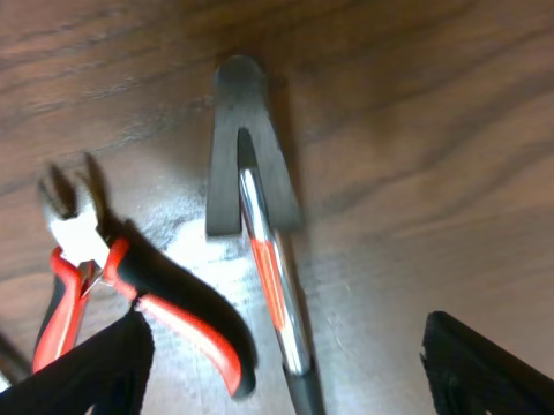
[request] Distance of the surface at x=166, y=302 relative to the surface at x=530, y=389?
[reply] ~0.113 m
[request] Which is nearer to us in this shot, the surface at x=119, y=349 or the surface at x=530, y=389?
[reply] The surface at x=530, y=389
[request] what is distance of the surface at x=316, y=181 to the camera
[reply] ~0.128 m
